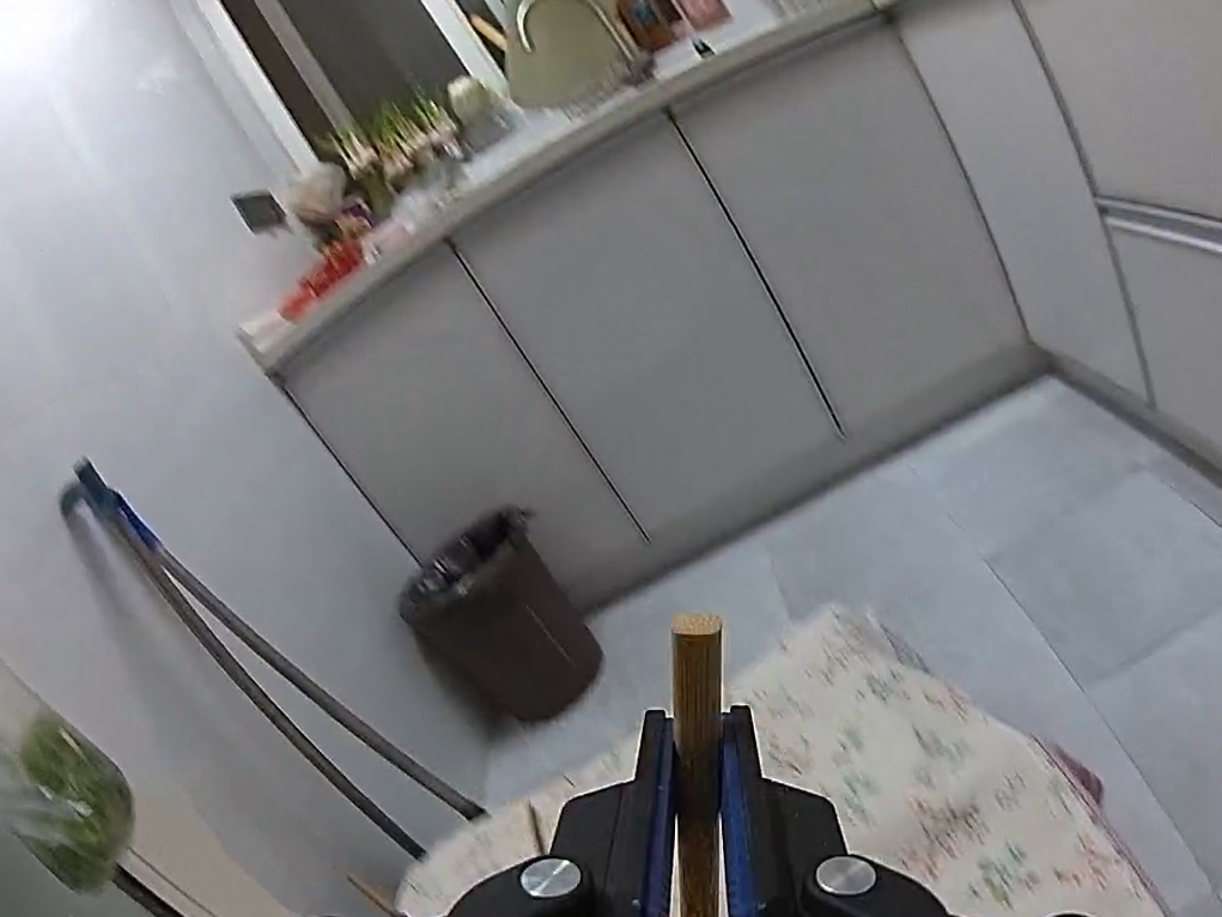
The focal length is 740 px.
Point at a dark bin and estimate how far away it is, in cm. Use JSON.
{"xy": [487, 608], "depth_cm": 111.9}
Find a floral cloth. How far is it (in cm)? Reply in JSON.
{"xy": [940, 791], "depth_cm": 45.1}
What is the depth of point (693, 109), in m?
1.001
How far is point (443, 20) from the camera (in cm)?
138.4
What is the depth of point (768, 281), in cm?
115.6
